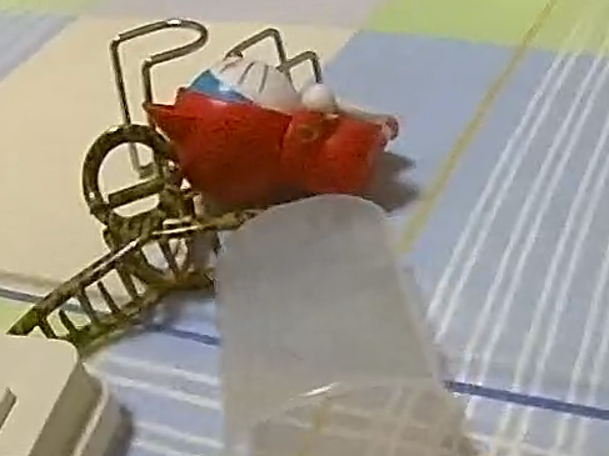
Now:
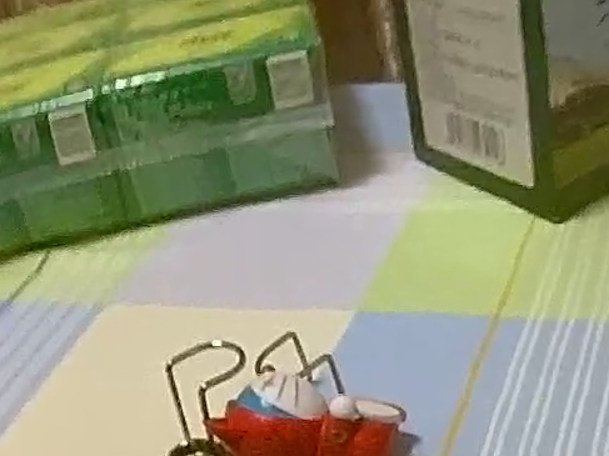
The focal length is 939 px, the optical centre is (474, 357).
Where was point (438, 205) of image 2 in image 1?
out of view
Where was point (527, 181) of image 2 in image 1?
out of view
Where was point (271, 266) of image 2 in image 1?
out of view
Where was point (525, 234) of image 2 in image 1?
out of view
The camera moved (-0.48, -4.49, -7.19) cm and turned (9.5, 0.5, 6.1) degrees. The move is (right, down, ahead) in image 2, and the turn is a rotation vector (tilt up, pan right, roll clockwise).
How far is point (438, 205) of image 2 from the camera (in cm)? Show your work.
In image 1: out of view, so can't triangulate
Depth: about 53.6 cm
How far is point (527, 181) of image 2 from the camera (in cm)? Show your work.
In image 1: out of view, so can't triangulate
Depth: about 50.7 cm
